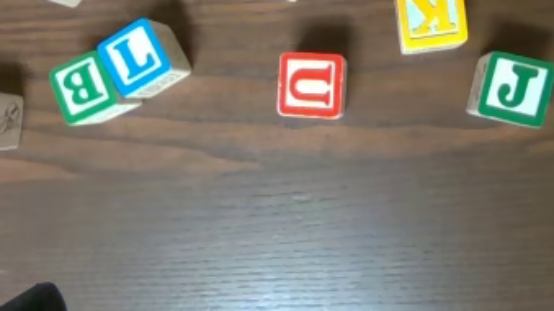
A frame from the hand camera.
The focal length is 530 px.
1. What's the minimum gripper opening that fits around the red-faced block at [311, 89]?
3.1 centimetres
2. Estimate the real-world distance between the red-faced block at [311, 89] and the yellow cube at [430, 2].
6.8 centimetres
